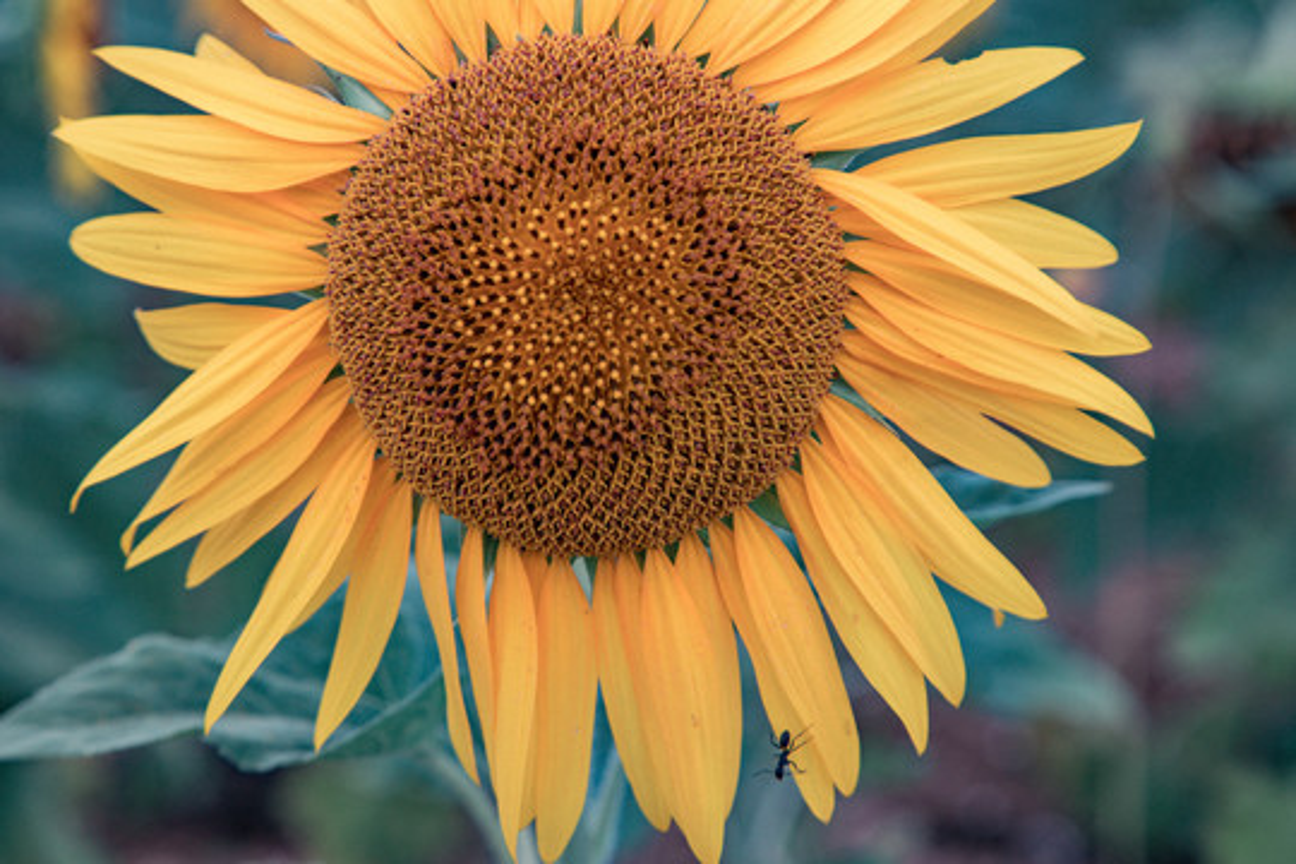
Question: In this image, is the flower disc seen at column 584, row 296 narrower than 26 cm? Reply YES or NO.
Answer: YES

Question: how far the green leaf seen at column 1009, row 498 from the flower disc seen at column 584, row 296
Answer: 13.6 cm

Question: What size is the yellow petal seen at column 298, row 570 along its longest edge?
Answer: 7.7 cm

Question: Checking: how far is the green leaf seen at column 1009, row 498 from my camera right now?
Answer: 49.7 cm

Question: What's the distance from my viewpoint to the yellow petal seen at column 298, row 570?
Answer: 44.2 cm

Question: What depth does the camera see the flower disc seen at column 584, row 296 at?
Answer: 43.2 cm

